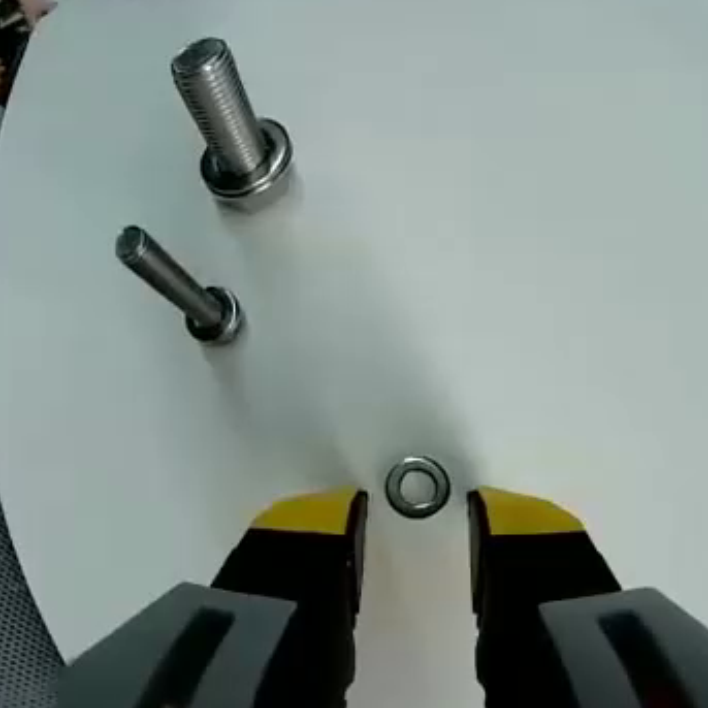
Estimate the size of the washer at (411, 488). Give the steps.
Physical span: about 2.0 cm
Edge pixels: (384, 488), (451, 488)
Span in pixels = 451 - 384 = 67 px
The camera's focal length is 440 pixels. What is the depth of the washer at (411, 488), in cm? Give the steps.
Distance from the camera = focal length * physical span / span in pixels = 440 * 2.0 / 67 = 13.1 cm
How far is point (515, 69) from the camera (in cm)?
18.9
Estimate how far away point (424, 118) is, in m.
0.18
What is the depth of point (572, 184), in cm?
16.3
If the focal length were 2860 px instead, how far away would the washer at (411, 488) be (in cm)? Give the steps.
Distance from the camera = focal length * physical span / span in pixels = 2860 * 2.0 / 67 = 85.4 cm
